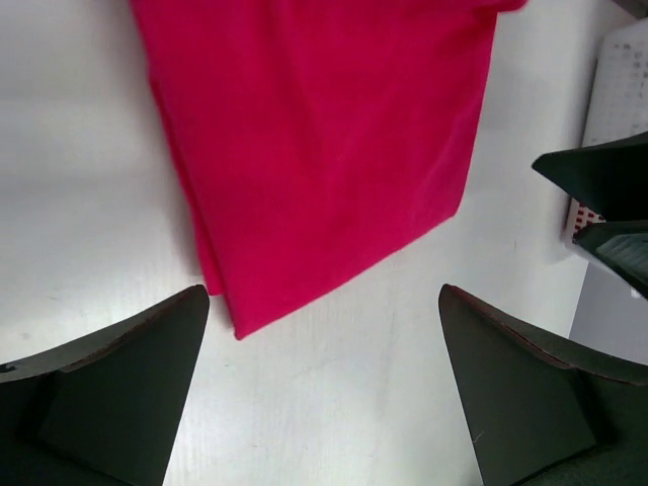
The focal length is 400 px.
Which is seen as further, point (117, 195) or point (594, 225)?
point (594, 225)

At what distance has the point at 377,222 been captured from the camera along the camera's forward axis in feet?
0.91

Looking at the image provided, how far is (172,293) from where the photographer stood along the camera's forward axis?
217 mm

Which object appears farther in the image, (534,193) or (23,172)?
(534,193)

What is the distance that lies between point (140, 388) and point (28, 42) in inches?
5.81

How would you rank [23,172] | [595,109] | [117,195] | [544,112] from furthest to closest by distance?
1. [595,109]
2. [544,112]
3. [117,195]
4. [23,172]

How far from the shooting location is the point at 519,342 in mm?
87

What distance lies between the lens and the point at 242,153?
204 millimetres

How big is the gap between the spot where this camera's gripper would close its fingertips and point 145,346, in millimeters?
66

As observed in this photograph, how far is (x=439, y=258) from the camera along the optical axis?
1.187 ft

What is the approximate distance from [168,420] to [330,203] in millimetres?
164

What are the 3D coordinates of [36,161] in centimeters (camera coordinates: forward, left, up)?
(16.6, 11.8, 3.8)

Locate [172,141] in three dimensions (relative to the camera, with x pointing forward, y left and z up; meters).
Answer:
(0.188, 0.069, 0.053)

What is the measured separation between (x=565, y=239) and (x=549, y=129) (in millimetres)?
190

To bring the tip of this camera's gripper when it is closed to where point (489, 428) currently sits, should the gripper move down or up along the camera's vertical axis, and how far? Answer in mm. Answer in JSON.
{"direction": "down", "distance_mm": 30}

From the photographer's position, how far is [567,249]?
1.839 ft

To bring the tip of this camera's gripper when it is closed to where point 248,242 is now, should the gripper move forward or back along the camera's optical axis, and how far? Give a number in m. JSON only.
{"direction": "forward", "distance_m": 0.073}

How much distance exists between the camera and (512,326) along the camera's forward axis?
0.319 feet

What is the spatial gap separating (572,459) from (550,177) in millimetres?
269

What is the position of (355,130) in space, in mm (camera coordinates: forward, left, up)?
(242, -24, 75)

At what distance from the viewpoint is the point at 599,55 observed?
0.45 m

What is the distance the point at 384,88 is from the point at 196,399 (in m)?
0.23

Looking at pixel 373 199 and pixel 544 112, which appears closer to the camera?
pixel 373 199

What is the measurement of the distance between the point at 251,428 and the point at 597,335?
0.72 m

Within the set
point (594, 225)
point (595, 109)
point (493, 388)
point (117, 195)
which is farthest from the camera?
point (595, 109)

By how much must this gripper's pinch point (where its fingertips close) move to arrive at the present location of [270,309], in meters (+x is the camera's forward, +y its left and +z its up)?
(0.098, 0.027, -0.019)

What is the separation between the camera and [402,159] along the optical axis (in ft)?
0.90
